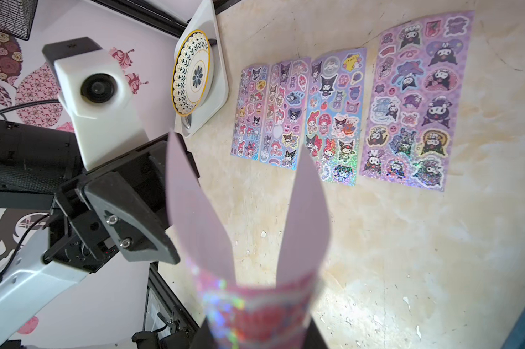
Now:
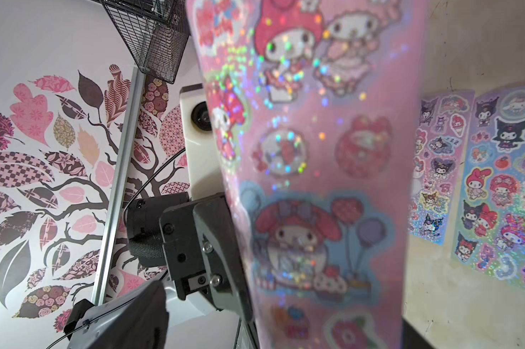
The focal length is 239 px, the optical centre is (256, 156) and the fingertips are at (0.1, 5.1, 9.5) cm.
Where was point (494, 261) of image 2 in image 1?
[320, 170]
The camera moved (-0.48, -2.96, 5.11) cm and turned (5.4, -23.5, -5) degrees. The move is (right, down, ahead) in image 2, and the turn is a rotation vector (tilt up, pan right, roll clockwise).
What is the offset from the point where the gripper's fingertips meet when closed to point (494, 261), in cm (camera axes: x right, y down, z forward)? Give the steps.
Same point in image 1: (320, 170)
Lens distortion: small, but non-square pixels can throw off triangulation
Depth ~ 22.4 cm
Right of the camera ~ 22.4 cm
Down from the camera ~ 9.2 cm
Offset = (right, down, depth) - fingertips = (22.4, 9.2, 22.4) - (0.1, 5.1, 9.5) = (22.3, 4.1, 12.9) cm
If I closed now, would that point be between the fingertips? no
